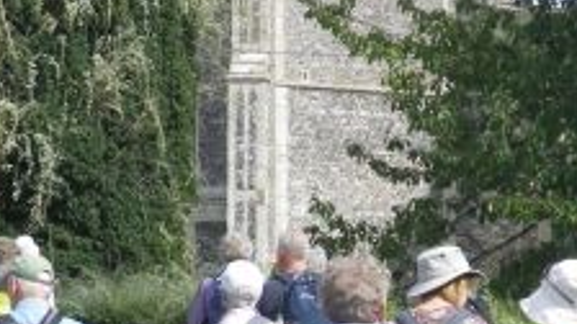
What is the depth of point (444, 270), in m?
6.605
